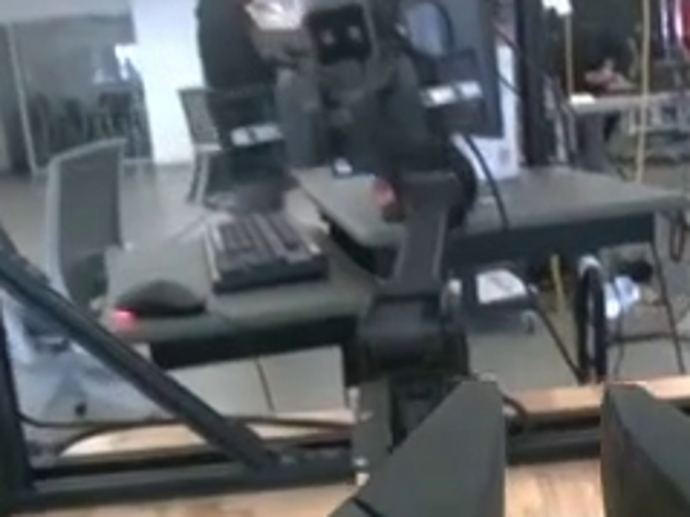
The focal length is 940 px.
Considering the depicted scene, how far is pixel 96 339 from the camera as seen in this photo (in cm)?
80.6

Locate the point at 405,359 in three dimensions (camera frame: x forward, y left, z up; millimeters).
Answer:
(801, -53, -86)

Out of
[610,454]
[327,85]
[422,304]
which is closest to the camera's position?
[610,454]

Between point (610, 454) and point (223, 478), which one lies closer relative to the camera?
point (610, 454)

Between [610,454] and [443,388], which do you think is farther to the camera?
[443,388]

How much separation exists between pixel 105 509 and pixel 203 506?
0.278 ft

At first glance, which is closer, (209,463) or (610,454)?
(610,454)

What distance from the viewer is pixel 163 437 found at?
0.926m

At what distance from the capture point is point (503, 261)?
1.214 meters

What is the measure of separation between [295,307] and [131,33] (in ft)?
13.105

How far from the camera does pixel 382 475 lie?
0.261 feet

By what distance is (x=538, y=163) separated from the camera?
5.371 feet

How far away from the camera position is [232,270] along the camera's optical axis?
1.265 m

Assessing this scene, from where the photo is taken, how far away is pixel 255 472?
823 millimetres

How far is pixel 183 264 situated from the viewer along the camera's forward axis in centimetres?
134.6

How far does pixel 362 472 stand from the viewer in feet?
2.644

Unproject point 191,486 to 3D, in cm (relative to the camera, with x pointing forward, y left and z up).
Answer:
(82.7, 12.7, -19.5)

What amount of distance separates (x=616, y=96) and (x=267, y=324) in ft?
14.422

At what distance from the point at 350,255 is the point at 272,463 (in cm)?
50.5

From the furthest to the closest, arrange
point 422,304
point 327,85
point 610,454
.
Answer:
point 422,304 > point 327,85 > point 610,454

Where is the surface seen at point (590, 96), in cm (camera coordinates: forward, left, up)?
(515.8, -137.4, 90.1)

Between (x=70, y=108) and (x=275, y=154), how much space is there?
14.549ft

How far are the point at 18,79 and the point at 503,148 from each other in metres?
3.785
